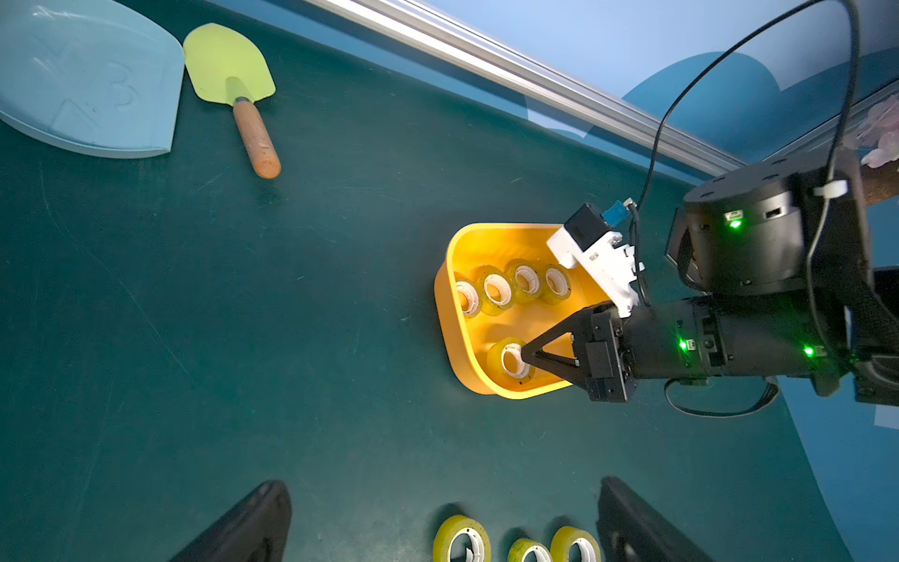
**Question:** How far in front of the tool tip does the green shovel near (228,63) sit along the gripper's axis, ignoring sideways offset?
**Answer:** 31.8 cm

**Question:** how to center the jaws on the green shovel near (228,63)? left or right, up or down, how much
**Answer:** Left: 21.5 cm, then up: 14.3 cm

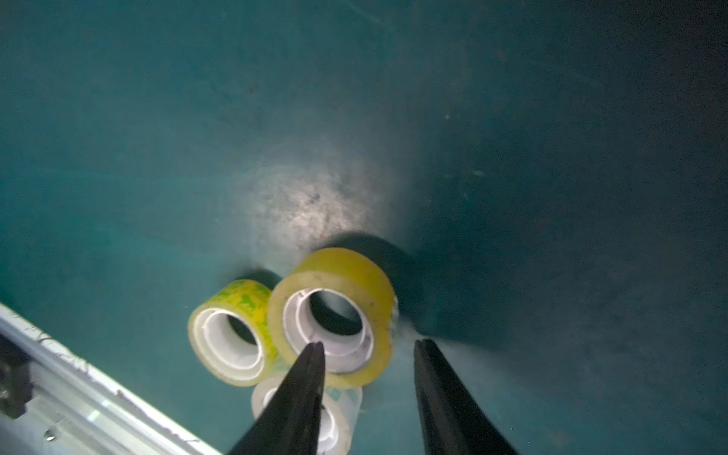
**Question:** How far in front of the tool tip does the green-printed roll near (241,295) sit along the gripper's axis, ignoring sideways offset?
**Answer:** 2.2 cm

**Question:** how to center the jaws on the green-printed roll near (241,295)? left or right, up or down, how much
**Answer:** Left: 5.3 cm, then up: 1.1 cm

